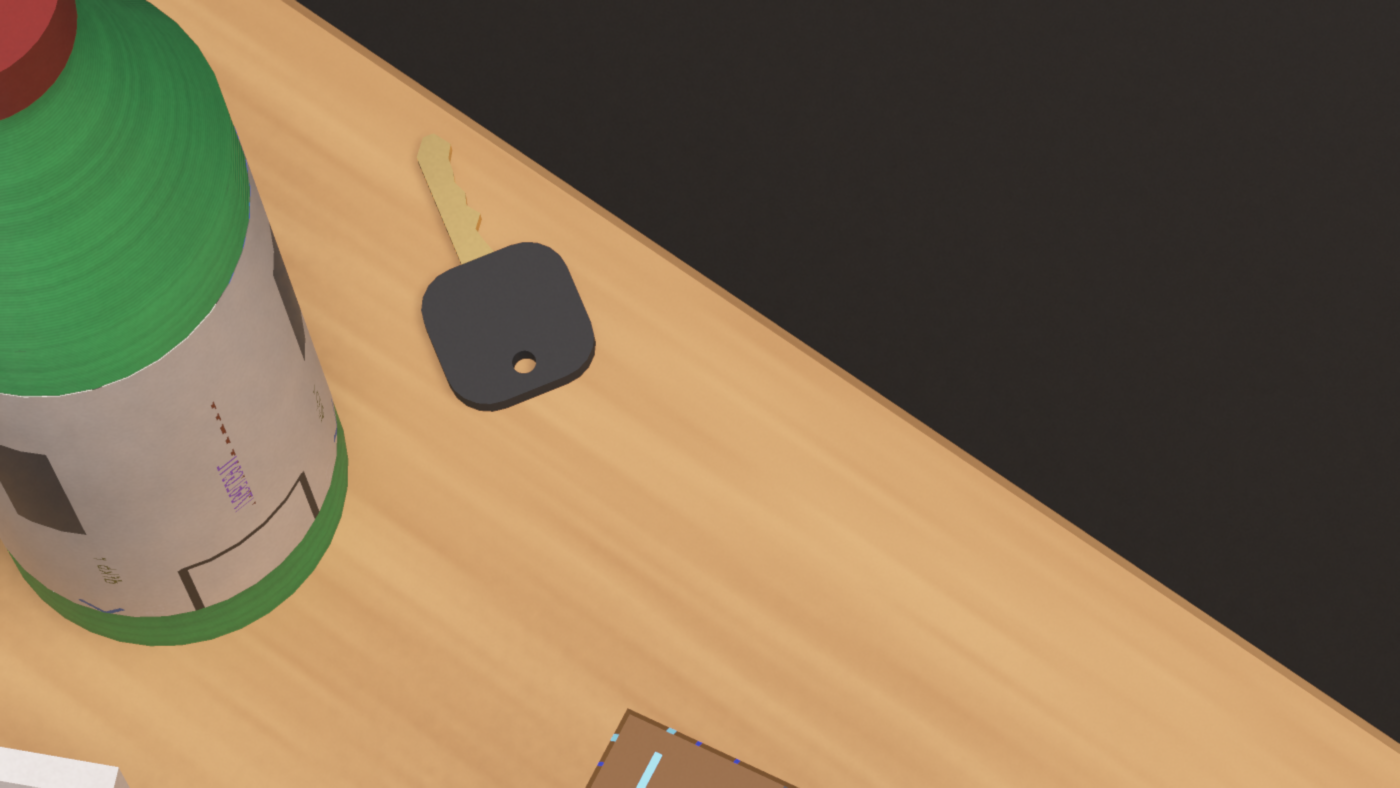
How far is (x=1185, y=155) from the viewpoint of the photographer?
125.0 centimetres

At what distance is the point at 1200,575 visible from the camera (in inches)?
59.01

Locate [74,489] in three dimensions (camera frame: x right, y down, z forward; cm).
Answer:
(-9.5, 1.4, 82.6)

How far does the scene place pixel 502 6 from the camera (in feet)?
4.885

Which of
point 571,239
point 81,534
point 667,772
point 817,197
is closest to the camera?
point 667,772

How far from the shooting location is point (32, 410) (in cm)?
79.6

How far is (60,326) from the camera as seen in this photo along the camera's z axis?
0.771 m

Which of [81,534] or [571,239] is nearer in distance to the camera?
[81,534]

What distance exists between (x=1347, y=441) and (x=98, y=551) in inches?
21.44

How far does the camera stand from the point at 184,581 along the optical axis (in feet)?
2.847

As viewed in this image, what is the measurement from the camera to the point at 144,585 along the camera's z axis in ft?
2.844

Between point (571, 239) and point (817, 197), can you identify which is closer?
point (571, 239)

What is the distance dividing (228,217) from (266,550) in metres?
0.102

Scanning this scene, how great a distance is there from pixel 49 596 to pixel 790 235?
0.617 m

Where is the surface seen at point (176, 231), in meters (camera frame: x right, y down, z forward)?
(-0.074, -0.023, 0.773)

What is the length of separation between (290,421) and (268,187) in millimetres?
83

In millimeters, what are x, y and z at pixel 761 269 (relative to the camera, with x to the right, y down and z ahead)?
(17, -35, 1531)

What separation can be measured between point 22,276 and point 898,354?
76.4 cm

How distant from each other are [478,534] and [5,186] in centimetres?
16.6

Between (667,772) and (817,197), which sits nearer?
(667,772)

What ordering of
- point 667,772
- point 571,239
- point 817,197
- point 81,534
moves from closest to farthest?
point 667,772 → point 81,534 → point 571,239 → point 817,197

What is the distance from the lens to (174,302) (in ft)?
2.562

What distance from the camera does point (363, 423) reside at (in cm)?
90.7
